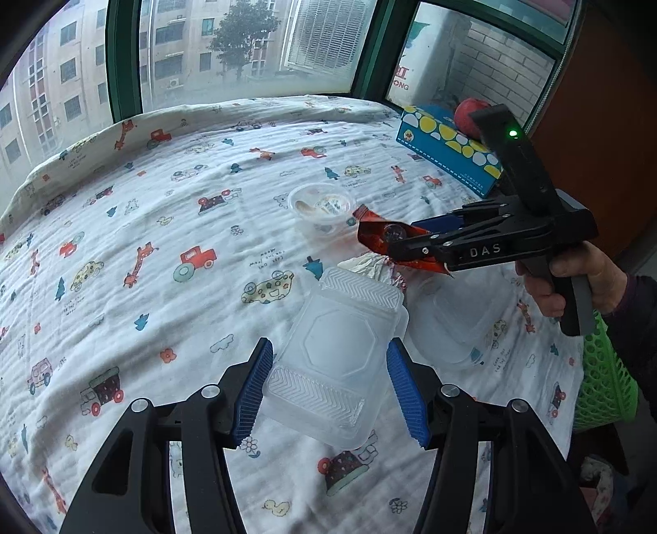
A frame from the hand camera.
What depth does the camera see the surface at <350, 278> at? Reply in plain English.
Estimated at 0.156 metres.

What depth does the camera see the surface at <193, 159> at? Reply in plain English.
Estimated at 0.304 metres.

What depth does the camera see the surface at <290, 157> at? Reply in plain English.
Estimated at 0.340 metres.

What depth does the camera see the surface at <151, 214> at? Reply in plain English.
Estimated at 0.233 metres.

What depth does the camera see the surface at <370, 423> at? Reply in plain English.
Estimated at 0.109 metres.

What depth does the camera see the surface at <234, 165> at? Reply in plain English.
Estimated at 0.303 metres.

